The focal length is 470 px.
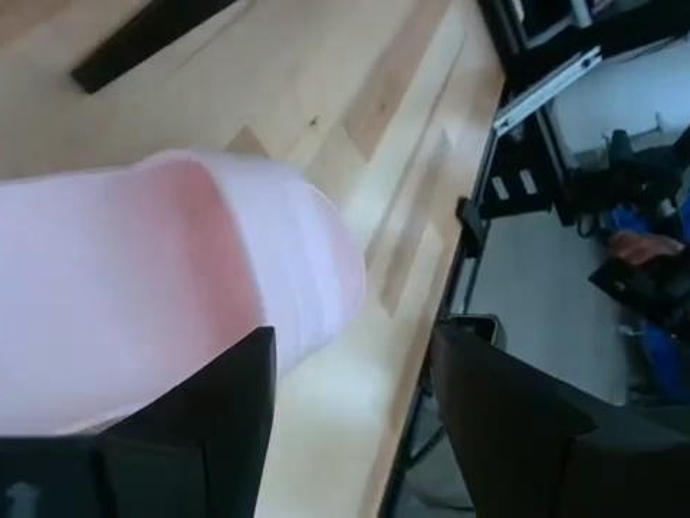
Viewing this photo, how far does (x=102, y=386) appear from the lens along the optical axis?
0.179m

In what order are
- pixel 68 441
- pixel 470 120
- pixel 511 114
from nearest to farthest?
1. pixel 68 441
2. pixel 470 120
3. pixel 511 114

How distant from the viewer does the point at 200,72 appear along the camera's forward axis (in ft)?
0.775

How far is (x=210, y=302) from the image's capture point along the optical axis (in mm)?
222

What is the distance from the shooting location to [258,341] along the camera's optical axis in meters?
0.094

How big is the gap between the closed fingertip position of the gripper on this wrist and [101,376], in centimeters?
12.4

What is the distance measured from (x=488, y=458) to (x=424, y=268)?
330 millimetres

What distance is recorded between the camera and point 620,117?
13.823 feet

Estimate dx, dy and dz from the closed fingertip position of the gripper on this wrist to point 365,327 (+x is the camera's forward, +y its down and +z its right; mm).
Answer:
(219, 28, 13)

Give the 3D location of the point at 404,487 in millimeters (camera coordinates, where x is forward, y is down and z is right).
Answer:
(339, 166, 43)

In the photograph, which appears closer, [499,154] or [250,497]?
[250,497]

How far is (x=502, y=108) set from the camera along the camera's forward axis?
0.622 m

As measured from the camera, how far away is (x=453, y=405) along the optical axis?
9.4 centimetres

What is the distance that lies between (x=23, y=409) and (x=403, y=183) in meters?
0.310

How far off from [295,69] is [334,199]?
87 millimetres

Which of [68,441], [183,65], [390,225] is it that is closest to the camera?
[68,441]

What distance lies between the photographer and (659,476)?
0.048m

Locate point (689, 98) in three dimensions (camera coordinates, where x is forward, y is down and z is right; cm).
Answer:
(398.9, -130.0, 278.0)

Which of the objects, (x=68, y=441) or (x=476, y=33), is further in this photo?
(x=476, y=33)

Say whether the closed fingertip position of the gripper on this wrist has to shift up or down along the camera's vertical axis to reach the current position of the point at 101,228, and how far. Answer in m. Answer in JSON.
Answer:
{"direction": "up", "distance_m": 0.033}

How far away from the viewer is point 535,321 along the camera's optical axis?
11.001 feet

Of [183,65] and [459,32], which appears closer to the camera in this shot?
[183,65]

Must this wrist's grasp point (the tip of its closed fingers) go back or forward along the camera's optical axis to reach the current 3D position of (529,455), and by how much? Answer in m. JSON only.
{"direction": "back", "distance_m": 0.041}

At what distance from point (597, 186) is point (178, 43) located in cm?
72.5

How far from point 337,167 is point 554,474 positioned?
0.277m

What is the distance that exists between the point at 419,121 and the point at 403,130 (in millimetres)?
33

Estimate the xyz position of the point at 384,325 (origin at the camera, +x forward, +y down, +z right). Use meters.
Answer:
(0.347, 0.049, 0.028)
